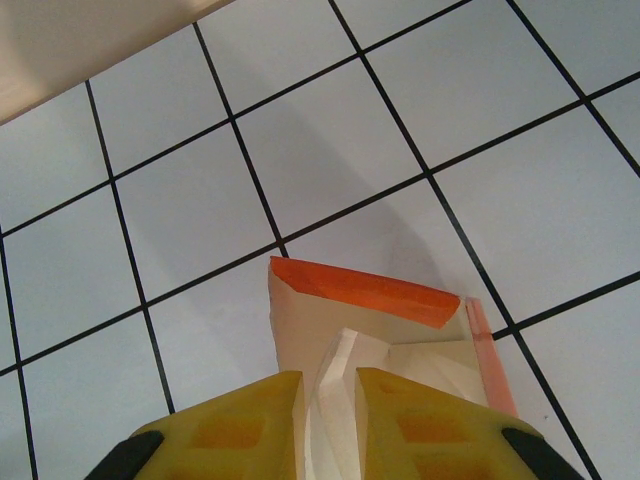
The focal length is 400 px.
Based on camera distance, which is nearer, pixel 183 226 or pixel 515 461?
pixel 515 461

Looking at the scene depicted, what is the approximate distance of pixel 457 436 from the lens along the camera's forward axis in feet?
0.22

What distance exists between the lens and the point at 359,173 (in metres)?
0.25

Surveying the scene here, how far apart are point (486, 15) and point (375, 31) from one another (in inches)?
2.85

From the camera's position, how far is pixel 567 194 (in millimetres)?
219

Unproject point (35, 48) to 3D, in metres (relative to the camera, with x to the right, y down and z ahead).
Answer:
(-0.208, -0.143, 0.286)

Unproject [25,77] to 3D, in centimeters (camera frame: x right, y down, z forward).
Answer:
(-22.7, -12.9, 30.2)

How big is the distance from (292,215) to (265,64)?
0.387ft

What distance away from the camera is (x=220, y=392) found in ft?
0.77

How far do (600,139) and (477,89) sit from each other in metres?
0.07

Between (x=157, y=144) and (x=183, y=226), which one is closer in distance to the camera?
(x=183, y=226)

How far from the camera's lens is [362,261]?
23.5 centimetres

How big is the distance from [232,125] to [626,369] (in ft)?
0.89

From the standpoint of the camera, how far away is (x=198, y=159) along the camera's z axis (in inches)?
10.86

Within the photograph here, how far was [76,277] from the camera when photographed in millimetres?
274

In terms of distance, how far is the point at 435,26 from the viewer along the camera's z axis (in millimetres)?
262

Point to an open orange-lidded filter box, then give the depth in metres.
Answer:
(360, 292), 0.102 metres

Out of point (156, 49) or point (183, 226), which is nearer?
point (183, 226)
